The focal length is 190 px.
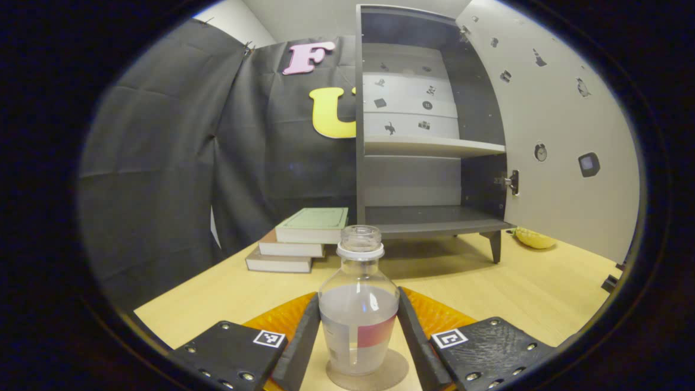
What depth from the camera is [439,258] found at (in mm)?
469

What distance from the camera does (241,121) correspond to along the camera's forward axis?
0.803 meters

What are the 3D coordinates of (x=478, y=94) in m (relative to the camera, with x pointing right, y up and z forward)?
(0.406, 0.366, 0.410)

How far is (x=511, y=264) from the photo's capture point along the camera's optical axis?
34.2 centimetres

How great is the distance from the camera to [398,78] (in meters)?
0.606

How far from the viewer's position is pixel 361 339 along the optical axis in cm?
9.6

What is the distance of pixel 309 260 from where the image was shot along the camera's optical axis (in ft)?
1.423

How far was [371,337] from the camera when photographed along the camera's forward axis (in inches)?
3.82

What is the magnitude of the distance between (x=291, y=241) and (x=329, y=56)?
1.123m

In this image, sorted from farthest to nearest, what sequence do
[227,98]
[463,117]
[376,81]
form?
[227,98] > [376,81] > [463,117]

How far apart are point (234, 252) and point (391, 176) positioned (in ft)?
2.915

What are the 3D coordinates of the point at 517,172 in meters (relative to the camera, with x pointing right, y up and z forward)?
(0.379, 0.061, 0.294)

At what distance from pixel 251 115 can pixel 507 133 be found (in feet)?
3.448

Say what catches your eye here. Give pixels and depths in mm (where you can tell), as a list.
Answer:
- clear plastic bottle (358,315)
- cabinet (420,129): 618 mm
- round coaster (370,379)
- wooden tabletop (533,290)

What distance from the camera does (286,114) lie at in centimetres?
81.5

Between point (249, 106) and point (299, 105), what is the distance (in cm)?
29.2

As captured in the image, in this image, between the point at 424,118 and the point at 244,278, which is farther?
the point at 424,118
